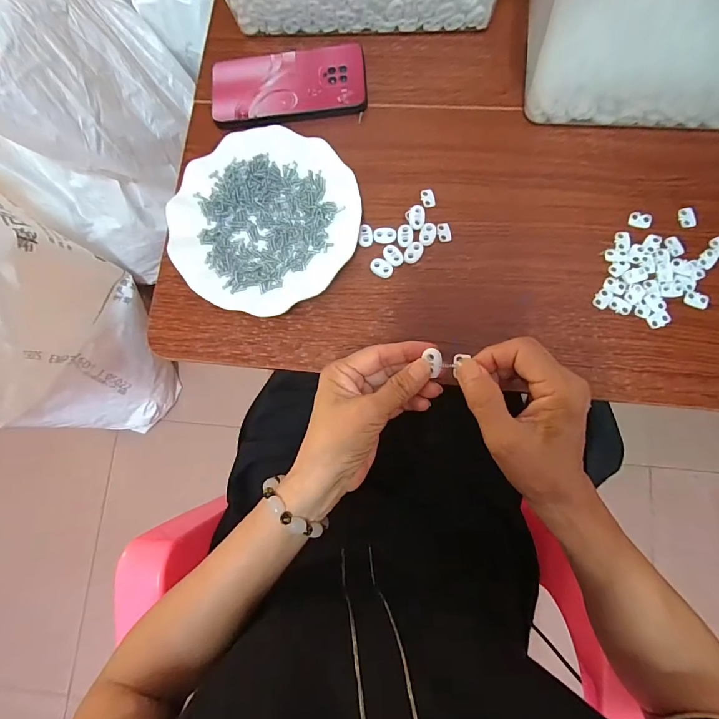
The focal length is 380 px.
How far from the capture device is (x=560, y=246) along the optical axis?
0.359 meters

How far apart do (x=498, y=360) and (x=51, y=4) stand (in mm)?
732

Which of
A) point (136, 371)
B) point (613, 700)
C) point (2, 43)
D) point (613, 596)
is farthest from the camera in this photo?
point (136, 371)

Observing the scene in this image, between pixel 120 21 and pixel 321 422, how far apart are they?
0.727 m

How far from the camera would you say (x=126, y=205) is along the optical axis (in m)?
0.662

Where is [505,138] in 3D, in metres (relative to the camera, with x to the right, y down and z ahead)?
(0.145, -0.220, 0.380)

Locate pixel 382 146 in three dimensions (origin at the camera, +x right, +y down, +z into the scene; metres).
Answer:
(0.024, -0.220, 0.394)

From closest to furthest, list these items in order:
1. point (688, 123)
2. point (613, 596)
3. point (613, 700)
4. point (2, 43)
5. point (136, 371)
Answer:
point (613, 596) < point (613, 700) < point (688, 123) < point (2, 43) < point (136, 371)

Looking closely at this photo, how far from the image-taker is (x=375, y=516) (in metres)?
0.402

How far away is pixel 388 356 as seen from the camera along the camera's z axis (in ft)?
0.962

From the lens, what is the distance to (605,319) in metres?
0.344

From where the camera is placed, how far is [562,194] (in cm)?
36.3

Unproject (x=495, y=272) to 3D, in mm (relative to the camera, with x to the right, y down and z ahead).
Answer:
(131, -83, 366)

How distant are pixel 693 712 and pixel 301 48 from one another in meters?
0.672

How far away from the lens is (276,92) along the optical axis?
1.318 feet

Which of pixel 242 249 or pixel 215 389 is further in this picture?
pixel 215 389

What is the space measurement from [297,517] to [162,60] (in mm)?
756

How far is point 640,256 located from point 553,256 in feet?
0.242

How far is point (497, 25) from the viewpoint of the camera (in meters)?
0.409

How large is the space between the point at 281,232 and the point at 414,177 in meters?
0.144

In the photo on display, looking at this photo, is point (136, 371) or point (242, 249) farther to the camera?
point (136, 371)

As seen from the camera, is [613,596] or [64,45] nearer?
[613,596]

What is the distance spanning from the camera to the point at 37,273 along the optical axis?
0.561m
